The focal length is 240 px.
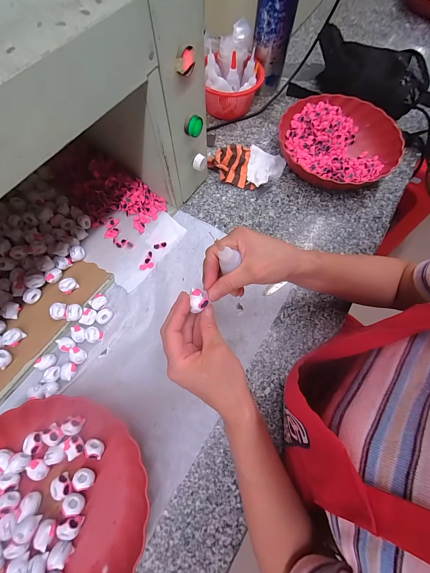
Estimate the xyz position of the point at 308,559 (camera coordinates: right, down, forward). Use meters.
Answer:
(0.087, 0.253, 0.225)

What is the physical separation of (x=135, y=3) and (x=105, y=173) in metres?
0.269

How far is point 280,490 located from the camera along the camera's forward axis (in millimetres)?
250

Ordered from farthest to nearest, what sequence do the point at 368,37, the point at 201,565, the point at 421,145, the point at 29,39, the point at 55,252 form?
the point at 368,37 → the point at 421,145 → the point at 55,252 → the point at 201,565 → the point at 29,39

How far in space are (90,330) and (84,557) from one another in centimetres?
27.7

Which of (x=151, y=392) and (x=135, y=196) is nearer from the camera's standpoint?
(x=151, y=392)

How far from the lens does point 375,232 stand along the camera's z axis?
0.471m

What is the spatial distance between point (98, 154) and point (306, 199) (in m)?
0.415

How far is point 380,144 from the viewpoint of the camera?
1.733ft

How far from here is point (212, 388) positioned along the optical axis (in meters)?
0.232

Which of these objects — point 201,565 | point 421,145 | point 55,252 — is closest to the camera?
point 201,565

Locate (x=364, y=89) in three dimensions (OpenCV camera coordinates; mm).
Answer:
(346, -459, 564)

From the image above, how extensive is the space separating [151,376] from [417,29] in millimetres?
1223

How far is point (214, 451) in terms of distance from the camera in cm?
33.9

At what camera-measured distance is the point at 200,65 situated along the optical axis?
0.320 meters

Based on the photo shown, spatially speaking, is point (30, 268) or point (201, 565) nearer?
point (201, 565)

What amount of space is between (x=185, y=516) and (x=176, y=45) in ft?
1.862

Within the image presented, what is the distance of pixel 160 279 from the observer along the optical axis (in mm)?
424

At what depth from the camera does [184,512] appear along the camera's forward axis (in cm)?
31.5

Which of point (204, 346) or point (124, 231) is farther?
point (124, 231)

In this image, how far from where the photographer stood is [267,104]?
594 mm

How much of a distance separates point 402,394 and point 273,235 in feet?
1.108

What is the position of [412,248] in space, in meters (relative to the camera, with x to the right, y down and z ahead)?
(0.999, -0.195, 1.231)
